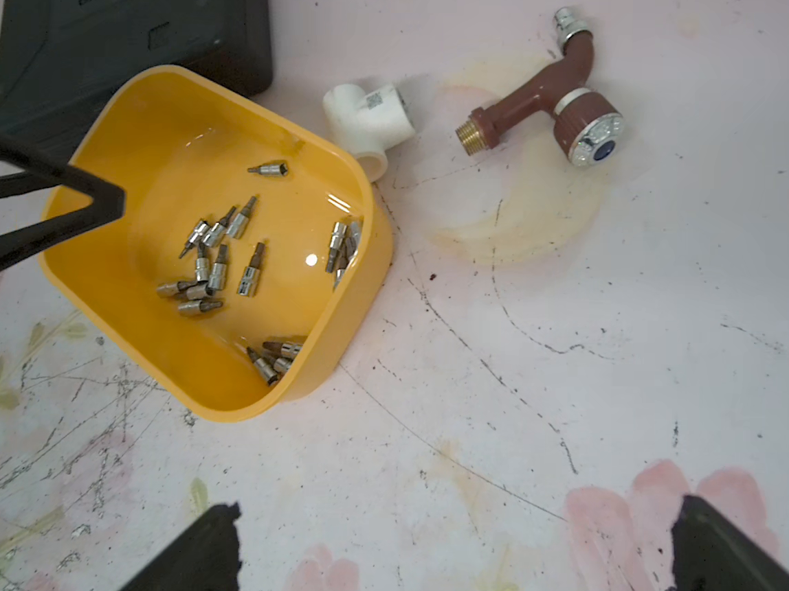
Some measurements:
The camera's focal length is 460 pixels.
- required lateral move for the brown tap @ (x=561, y=101): Right
- gripper advance to level with the brown tap @ (x=561, y=101): 234 mm
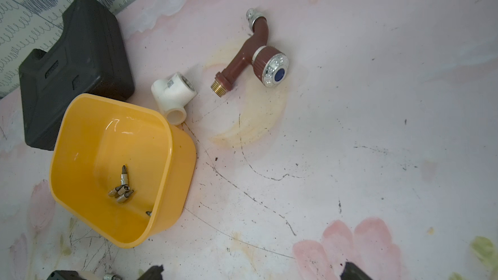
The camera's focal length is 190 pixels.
- required lateral move for the black tool case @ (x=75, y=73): Left
- gripper advance to level with the black tool case: 279 mm
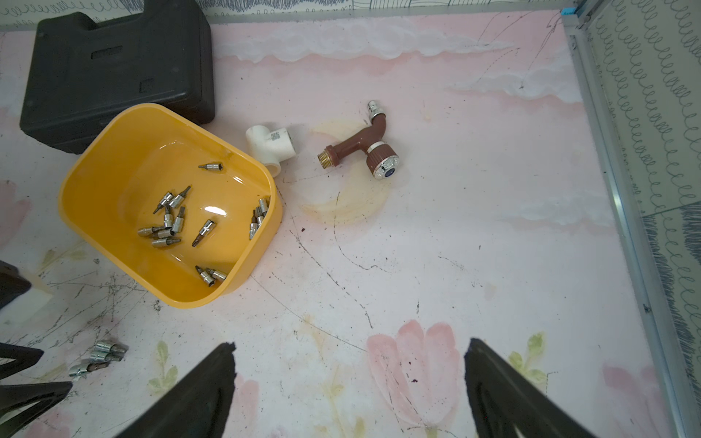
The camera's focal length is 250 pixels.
- required lateral move for the storage box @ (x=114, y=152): Left
- gripper advance to level with the storage box: 251 mm
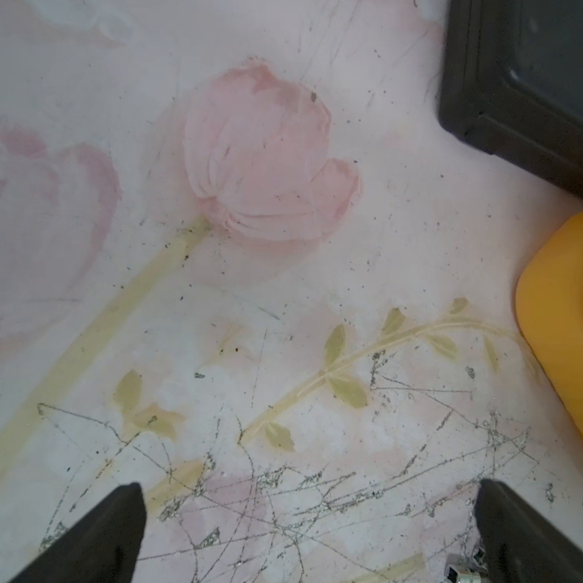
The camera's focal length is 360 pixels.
- required lateral move for the black tool case @ (x=576, y=78): Right
- gripper advance to level with the black tool case @ (x=576, y=78): 205 mm
